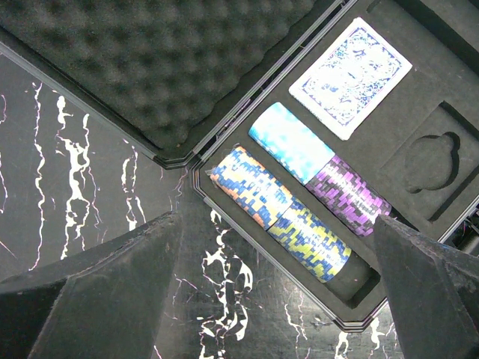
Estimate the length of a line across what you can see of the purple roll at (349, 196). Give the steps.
True span ≈ 3.8 cm
Edges: (334, 213), (365, 181)
Span in the image = √((365 - 334)² + (213 - 181)²) = 45 px
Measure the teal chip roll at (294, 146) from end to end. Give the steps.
True span ≈ 6.8 cm
Edges: (261, 115), (320, 170)
Span in the image = √((320 - 261)² + (170 - 115)²) = 81 px
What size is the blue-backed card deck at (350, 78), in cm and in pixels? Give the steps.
True span ≈ 9.1 cm
Edges: (316, 116), (385, 40)
Span in the image = √((385 - 316)² + (116 - 40)²) = 103 px
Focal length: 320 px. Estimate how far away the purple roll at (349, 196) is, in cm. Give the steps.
Distance from the camera = focal length · true span / span in the image = 320 · 3.8 / 45 = 27.0 cm
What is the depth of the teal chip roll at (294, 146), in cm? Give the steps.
Distance from the camera = focal length · true span / span in the image = 320 · 6.8 / 81 = 26.9 cm
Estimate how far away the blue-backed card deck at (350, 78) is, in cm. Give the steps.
Distance from the camera = focal length · true span / span in the image = 320 · 9.1 / 103 = 28.3 cm
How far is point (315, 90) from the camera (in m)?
0.28
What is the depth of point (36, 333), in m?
0.06
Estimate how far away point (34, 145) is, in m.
0.33
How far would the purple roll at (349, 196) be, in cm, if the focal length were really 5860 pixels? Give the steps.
Distance from the camera = focal length · true span / span in the image = 5860 · 3.8 / 45 = 494.8 cm
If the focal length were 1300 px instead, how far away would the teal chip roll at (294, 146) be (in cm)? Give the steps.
Distance from the camera = focal length · true span / span in the image = 1300 · 6.8 / 81 = 109.1 cm
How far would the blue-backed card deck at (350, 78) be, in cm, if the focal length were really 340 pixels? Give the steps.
Distance from the camera = focal length · true span / span in the image = 340 · 9.1 / 103 = 30.0 cm
